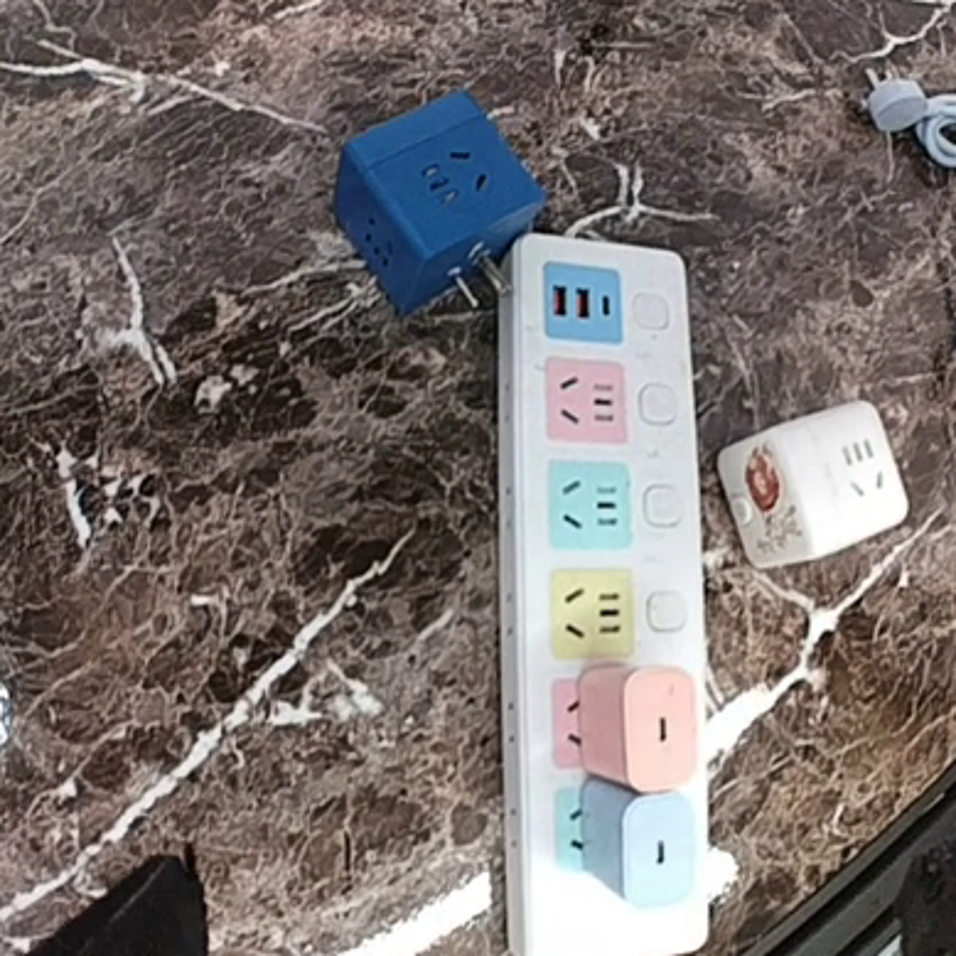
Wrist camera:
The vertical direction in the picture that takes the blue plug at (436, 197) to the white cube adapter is down.
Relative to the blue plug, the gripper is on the right.
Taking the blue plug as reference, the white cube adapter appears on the right side in the photo.
